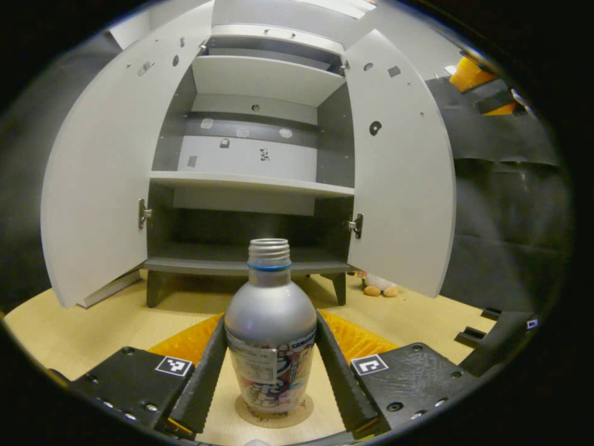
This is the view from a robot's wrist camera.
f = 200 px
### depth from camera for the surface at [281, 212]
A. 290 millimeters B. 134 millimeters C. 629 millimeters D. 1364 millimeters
C.

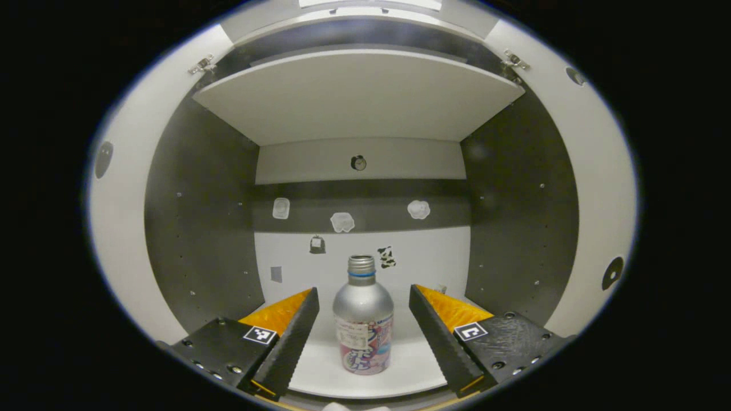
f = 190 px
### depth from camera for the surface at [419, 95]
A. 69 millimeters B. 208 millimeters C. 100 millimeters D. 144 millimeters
B.

